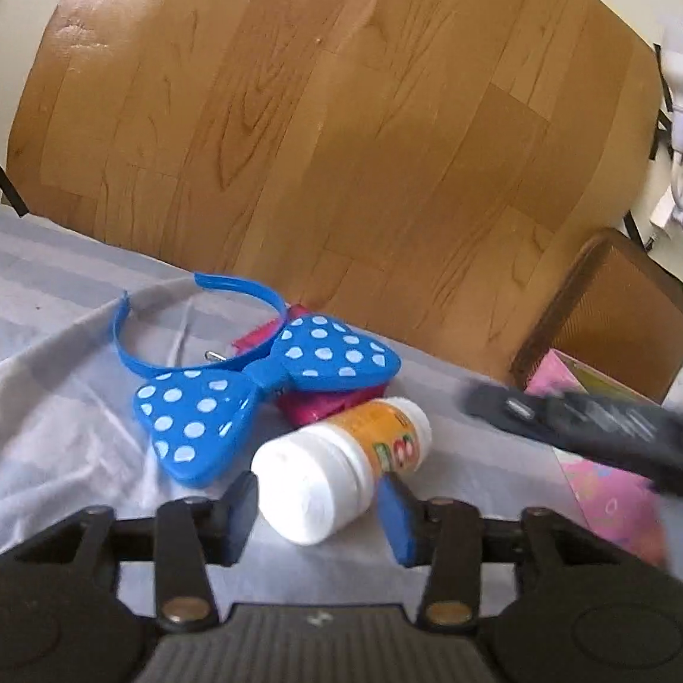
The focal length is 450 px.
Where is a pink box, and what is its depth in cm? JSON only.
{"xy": [619, 504], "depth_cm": 26.7}
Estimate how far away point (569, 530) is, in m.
0.08
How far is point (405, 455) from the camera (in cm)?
22.5
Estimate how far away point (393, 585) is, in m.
0.19
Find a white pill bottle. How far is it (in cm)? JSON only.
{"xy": [318, 474], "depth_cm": 17.9}
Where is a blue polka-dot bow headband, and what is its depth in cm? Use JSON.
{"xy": [196, 412], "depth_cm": 20.3}
